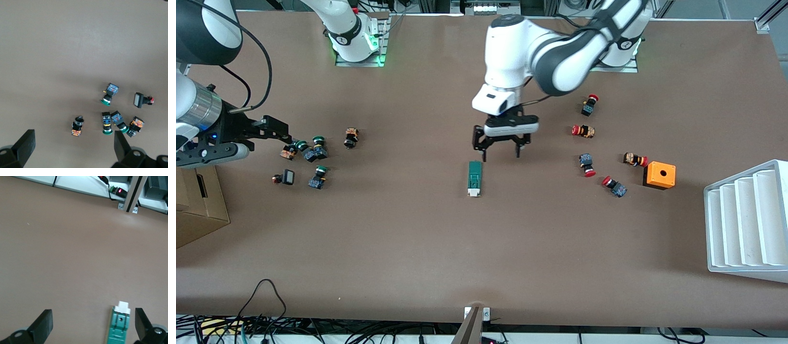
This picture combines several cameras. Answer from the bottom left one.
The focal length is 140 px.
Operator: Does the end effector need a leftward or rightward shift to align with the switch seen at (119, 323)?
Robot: It's right for the switch seen at (119, 323).
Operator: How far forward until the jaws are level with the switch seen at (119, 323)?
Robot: I'd say 158 mm.
